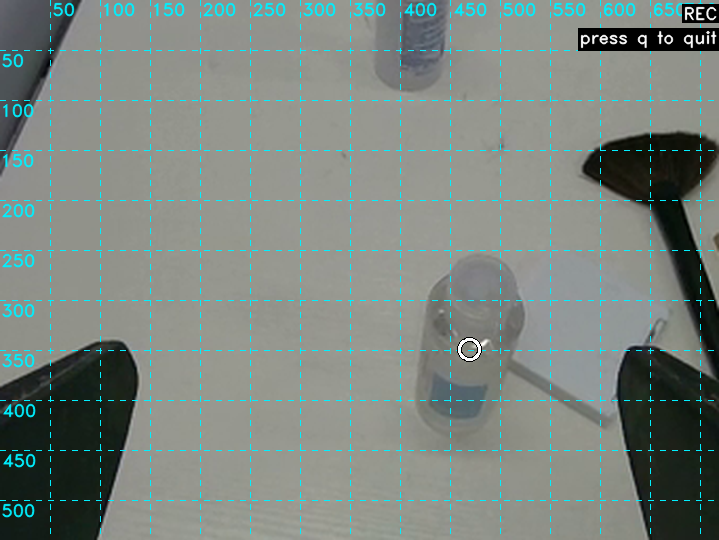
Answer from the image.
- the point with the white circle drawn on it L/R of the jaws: right
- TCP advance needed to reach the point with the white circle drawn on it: 10 cm
